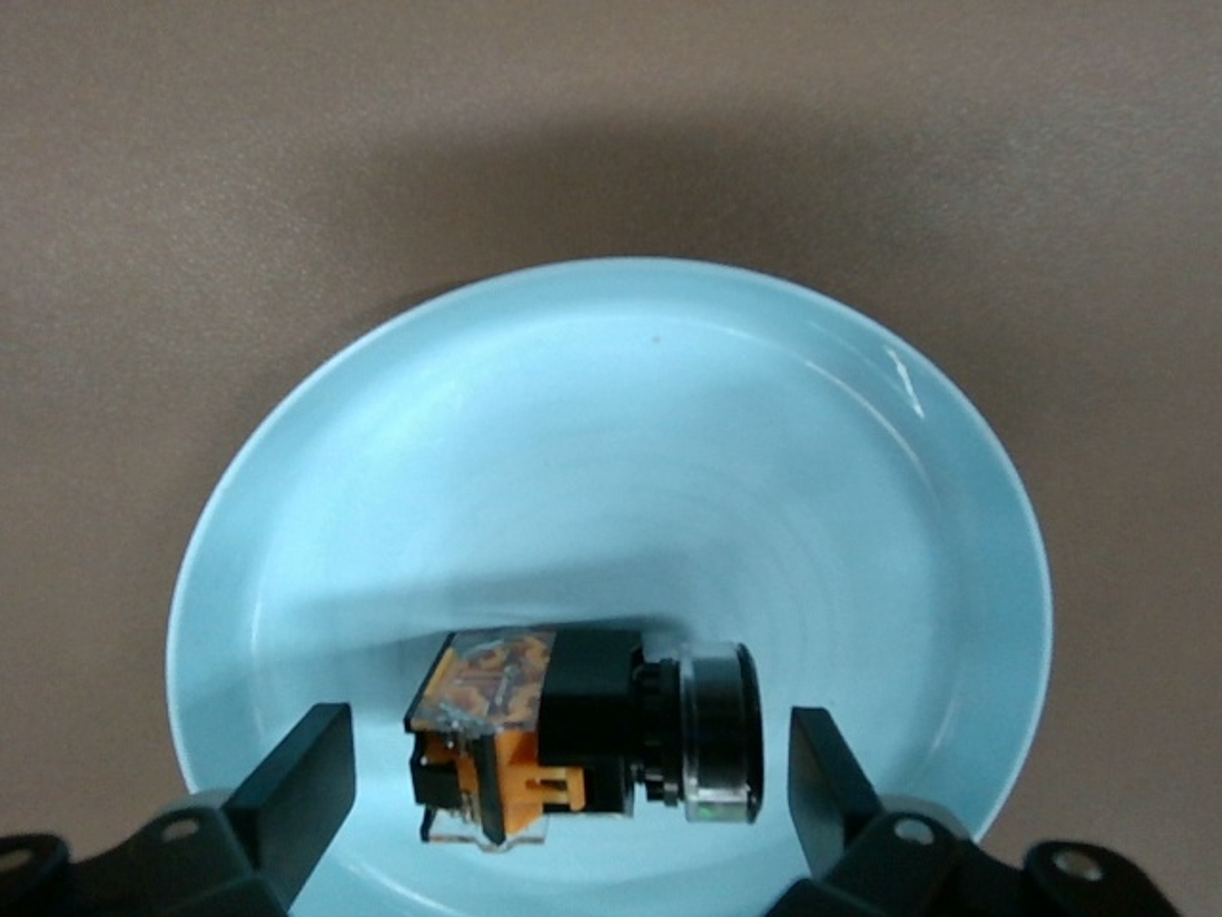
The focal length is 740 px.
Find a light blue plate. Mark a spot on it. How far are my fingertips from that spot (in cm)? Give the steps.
Where the fingertips would meet: pixel (570, 746), depth ~ 16.4 cm
Light blue plate: pixel (676, 447), depth ~ 15.4 cm
Ahead = object depth - fingertip depth = 15.4 - 16.4 = -1.0 cm
Right of the fingertips ~ 2.3 cm
Down from the fingertips ~ -6.6 cm
Total distance = sqrt(ahead**2 + right**2 + down**2) = sqrt((-1.0)**2 + 2.3**2 + (-6.6)**2) = 7.1 cm
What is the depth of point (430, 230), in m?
0.144
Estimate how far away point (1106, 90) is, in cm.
14.6
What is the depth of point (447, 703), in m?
0.143
